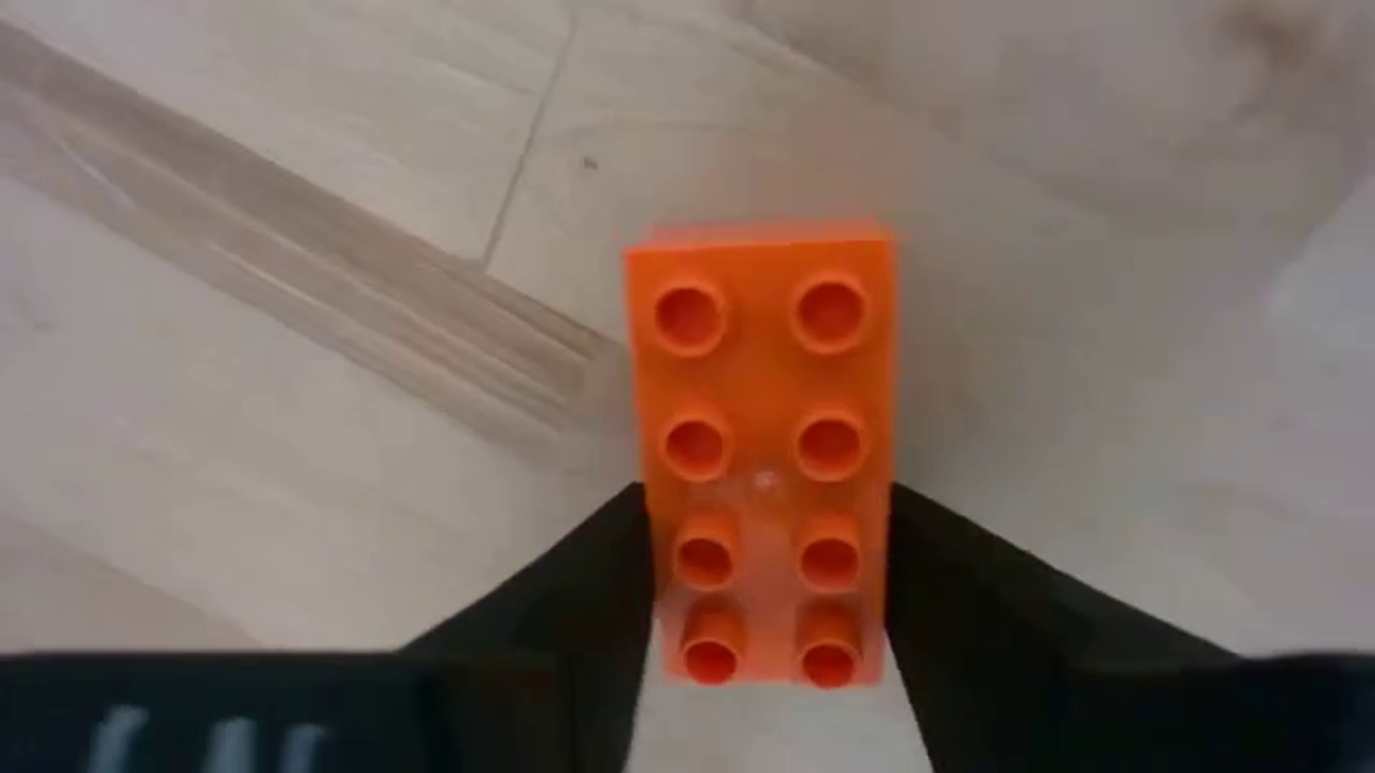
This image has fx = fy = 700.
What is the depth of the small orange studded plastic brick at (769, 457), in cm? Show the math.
Physical span ≈ 3.1 cm
Opposite edges: (643, 457), (890, 457)
Span in pixels = 890 - 643 = 247 px
Depth = focal length * physical span / span in pixels = 700 * 3.1 / 247 = 8.8 cm
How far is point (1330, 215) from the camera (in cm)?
8.7
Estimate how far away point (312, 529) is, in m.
0.12
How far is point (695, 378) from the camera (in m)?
0.08
